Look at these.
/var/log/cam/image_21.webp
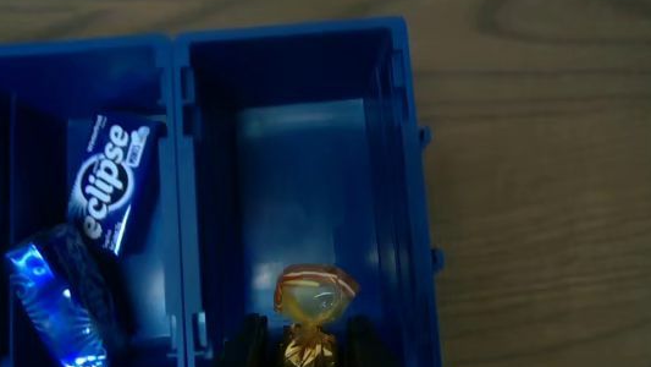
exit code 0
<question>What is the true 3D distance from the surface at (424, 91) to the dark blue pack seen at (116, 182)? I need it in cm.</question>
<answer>19.1</answer>
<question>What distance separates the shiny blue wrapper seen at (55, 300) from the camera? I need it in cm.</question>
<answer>17.5</answer>
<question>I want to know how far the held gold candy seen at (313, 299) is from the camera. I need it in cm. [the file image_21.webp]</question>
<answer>9.4</answer>
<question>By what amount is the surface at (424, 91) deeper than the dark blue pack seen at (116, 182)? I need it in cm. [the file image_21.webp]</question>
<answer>4.5</answer>
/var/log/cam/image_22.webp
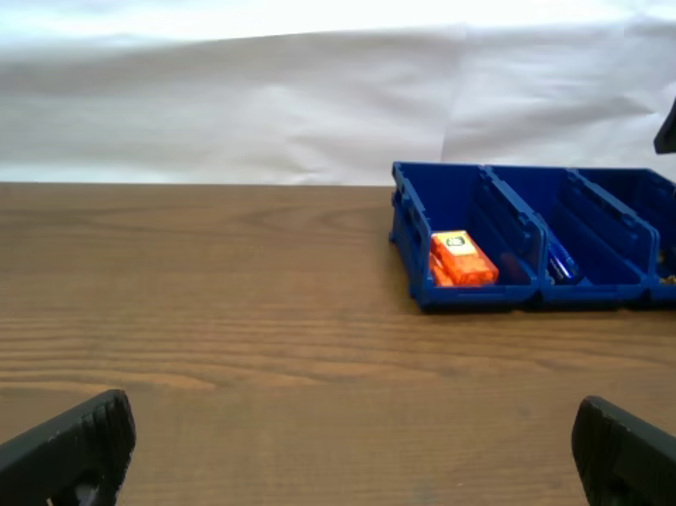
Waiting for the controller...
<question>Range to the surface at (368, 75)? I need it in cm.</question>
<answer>54.9</answer>
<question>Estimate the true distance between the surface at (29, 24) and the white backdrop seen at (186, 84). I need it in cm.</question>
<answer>17.6</answer>
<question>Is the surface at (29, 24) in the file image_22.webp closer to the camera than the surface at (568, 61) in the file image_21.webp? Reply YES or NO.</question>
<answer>NO</answer>
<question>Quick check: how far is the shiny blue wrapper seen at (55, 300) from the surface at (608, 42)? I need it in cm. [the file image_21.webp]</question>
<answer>35.4</answer>
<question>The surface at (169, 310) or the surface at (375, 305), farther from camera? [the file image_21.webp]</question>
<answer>surface at (375, 305)</answer>
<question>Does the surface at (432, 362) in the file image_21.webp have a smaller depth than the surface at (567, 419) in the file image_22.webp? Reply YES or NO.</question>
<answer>YES</answer>
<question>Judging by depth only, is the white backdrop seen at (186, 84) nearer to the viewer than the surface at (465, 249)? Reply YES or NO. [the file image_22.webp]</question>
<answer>NO</answer>
